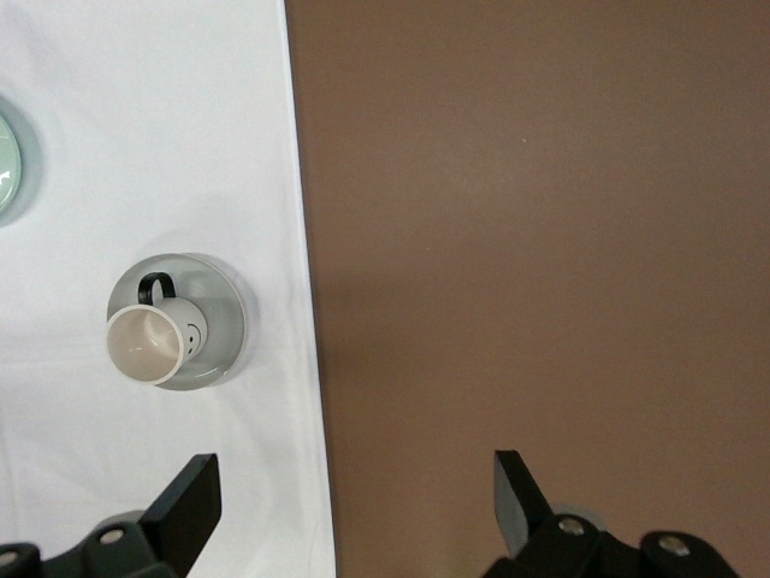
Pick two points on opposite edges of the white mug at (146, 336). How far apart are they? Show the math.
Actual size: about 10.9 cm
Endpoints: (116, 364), (187, 300)
Apparent size = sqrt((187 - 116)^2 + (364 - 300)^2) = 96 px
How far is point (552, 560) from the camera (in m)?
0.093
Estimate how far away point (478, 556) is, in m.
0.660
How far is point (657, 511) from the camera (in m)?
0.641
